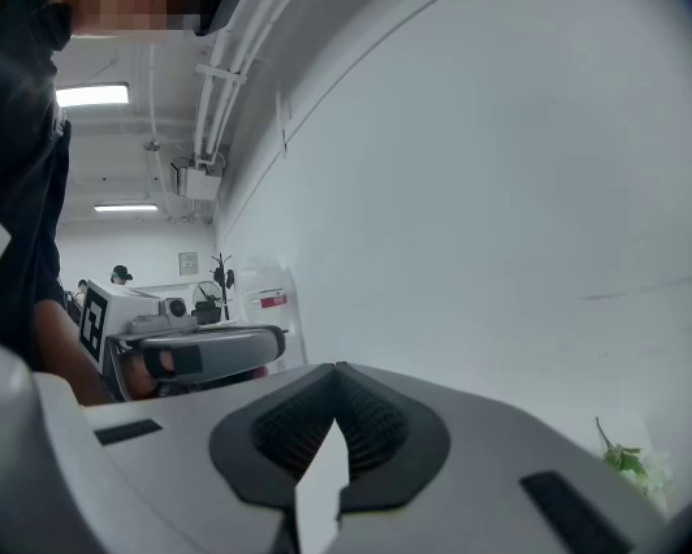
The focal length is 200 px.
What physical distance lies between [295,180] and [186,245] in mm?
4837

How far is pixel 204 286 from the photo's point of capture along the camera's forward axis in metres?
3.839

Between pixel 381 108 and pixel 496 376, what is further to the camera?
pixel 381 108

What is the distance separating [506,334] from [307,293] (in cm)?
90.5

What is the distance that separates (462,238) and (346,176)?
0.529 m

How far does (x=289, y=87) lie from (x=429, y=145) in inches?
55.56

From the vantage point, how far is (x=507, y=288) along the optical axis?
40.1cm

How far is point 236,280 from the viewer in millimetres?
2701

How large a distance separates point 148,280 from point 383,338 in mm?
5572

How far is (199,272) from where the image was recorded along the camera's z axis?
4.324 m

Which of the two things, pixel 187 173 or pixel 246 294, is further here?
pixel 187 173

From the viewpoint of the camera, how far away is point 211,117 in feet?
5.549

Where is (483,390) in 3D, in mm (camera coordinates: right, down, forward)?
(375, 310, 441)

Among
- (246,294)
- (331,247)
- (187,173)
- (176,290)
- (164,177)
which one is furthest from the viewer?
(176,290)

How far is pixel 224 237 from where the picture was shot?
3.181 m

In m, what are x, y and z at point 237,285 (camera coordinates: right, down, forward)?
(-1.592, 0.136, 2.646)

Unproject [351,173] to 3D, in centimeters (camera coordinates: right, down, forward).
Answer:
(2.8, -42.0, 74.2)

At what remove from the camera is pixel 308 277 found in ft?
3.444

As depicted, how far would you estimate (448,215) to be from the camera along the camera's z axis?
0.496 meters

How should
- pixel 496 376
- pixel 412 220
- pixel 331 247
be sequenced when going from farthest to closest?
pixel 331 247 > pixel 412 220 > pixel 496 376

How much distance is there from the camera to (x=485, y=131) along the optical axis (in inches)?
14.77

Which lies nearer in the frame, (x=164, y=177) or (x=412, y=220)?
(x=412, y=220)

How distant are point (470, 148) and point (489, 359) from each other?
547 millimetres
